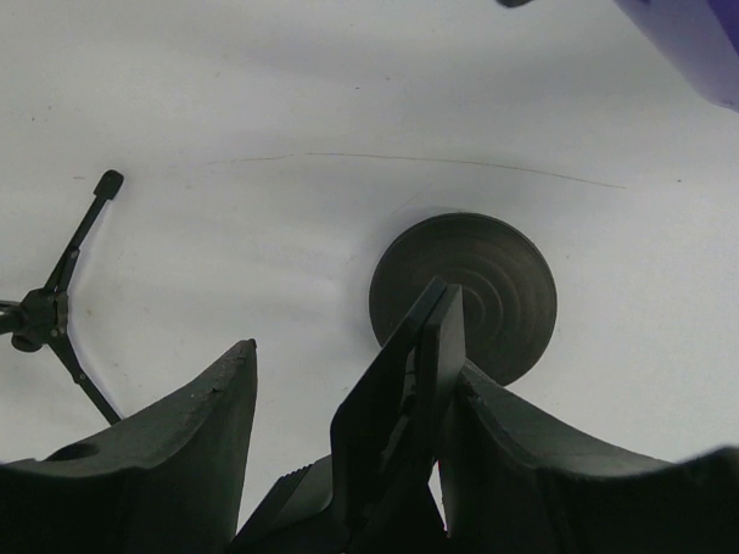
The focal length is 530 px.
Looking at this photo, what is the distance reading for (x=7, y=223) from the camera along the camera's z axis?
0.414 m

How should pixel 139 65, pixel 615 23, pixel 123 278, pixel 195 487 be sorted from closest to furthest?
pixel 195 487, pixel 615 23, pixel 139 65, pixel 123 278

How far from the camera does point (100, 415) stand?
42.4 centimetres

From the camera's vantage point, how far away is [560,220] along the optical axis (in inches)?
11.94

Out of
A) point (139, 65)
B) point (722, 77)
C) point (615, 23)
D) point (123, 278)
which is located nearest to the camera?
point (722, 77)

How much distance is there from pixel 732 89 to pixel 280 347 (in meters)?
0.299

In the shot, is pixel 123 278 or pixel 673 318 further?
pixel 123 278

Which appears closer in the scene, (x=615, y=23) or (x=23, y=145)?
(x=615, y=23)

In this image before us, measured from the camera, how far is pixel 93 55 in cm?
36.5

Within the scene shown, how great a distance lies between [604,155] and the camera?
0.291m

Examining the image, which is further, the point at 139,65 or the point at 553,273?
the point at 139,65

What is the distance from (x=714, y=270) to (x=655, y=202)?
0.048m

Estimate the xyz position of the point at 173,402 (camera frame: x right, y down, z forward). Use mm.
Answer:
(-37, 23, 96)

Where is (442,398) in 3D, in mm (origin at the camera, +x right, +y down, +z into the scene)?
(14, 24, 104)

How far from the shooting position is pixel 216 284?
0.371 metres

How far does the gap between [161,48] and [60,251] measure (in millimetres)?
179

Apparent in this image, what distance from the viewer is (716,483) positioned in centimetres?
3.7

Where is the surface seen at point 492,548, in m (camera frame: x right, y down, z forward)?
(0.019, 0.043, 0.082)

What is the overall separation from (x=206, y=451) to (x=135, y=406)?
1.216 feet

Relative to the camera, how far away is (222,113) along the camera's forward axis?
0.347 m

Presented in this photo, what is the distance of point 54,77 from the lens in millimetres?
378

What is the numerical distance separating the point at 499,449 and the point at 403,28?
0.286 meters

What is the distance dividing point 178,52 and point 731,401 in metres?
0.400
